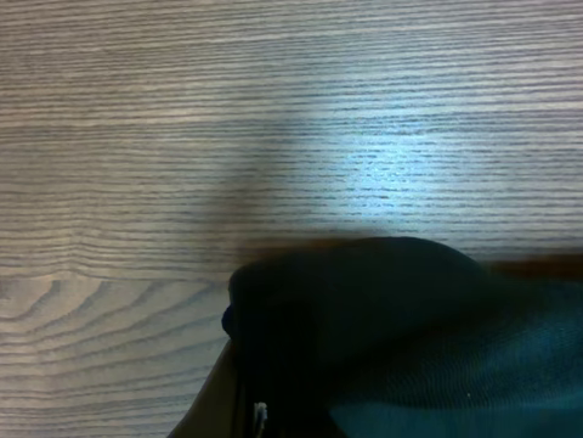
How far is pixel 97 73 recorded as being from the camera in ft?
0.71

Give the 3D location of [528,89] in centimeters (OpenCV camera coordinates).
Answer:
(12.4, -6.8, 21.3)

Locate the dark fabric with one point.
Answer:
[435,329]

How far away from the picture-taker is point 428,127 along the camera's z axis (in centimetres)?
21.6

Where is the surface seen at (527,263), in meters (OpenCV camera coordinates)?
(0.127, 0.024, 0.220)

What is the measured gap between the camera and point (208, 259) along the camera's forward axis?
8.81 inches

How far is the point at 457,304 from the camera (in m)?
0.21

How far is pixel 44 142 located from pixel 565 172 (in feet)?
0.95

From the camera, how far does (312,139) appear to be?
0.22 meters

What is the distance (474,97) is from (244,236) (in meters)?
0.14

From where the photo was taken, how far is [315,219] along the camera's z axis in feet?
0.72

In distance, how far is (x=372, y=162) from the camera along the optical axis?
8.57 inches

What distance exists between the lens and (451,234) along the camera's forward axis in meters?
0.22

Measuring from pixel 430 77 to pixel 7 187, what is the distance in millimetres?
249

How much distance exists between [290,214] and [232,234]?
0.04m
